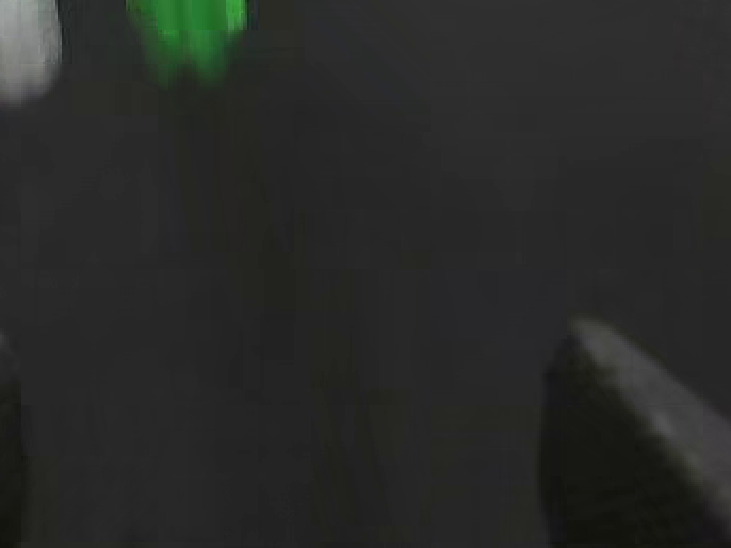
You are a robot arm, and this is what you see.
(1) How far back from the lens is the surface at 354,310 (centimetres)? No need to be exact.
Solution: ~43 cm
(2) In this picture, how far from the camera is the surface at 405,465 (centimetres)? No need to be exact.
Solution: ~39 cm
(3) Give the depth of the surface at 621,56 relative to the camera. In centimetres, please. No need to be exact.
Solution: ~52 cm
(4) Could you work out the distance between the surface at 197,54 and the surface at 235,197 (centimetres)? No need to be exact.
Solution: ~10 cm
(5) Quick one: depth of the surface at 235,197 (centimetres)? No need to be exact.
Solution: ~47 cm
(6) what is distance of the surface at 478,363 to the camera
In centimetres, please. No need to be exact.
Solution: ~41 cm
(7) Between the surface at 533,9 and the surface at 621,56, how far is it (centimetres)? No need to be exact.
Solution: ~6 cm
